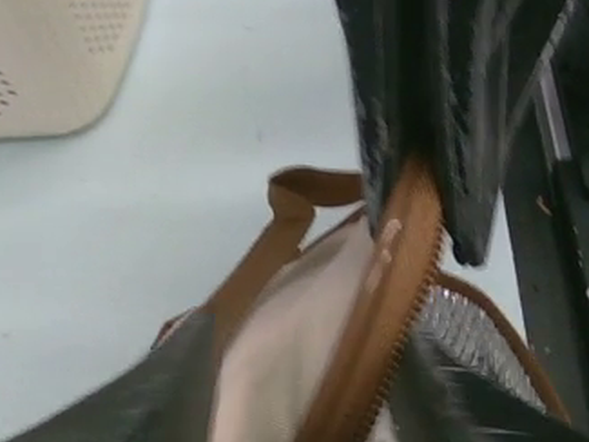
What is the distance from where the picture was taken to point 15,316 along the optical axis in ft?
1.500

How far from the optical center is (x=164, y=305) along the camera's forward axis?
45.2 cm

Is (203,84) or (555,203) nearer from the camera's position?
(555,203)

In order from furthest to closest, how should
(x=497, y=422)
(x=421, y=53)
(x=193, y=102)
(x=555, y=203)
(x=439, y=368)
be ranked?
(x=193, y=102) > (x=555, y=203) > (x=421, y=53) > (x=439, y=368) > (x=497, y=422)

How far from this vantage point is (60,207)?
1.617 feet

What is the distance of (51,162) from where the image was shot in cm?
51.2

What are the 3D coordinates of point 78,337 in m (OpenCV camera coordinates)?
(-0.136, 0.074, 0.446)

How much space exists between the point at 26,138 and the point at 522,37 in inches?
17.66

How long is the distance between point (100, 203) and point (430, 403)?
1.408 ft

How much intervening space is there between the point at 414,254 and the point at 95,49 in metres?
0.409

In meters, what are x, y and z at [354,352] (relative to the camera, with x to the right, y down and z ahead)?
(0.010, 0.023, 0.123)

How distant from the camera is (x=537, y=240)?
456 millimetres

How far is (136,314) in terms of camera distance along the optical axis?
45.1cm

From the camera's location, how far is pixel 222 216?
479 millimetres

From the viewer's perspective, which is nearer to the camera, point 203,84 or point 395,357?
point 395,357

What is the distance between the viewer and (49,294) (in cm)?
46.2

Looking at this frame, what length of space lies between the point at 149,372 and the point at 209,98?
0.441 metres

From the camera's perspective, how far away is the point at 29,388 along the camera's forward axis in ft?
1.421

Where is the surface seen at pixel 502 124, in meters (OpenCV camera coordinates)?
(0.042, -0.019, 0.141)

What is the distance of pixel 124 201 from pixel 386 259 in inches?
15.37

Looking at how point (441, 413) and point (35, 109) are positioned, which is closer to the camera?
point (441, 413)

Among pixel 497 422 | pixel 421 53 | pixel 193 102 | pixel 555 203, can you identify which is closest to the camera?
pixel 497 422

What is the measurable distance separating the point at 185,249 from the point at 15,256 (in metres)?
0.116
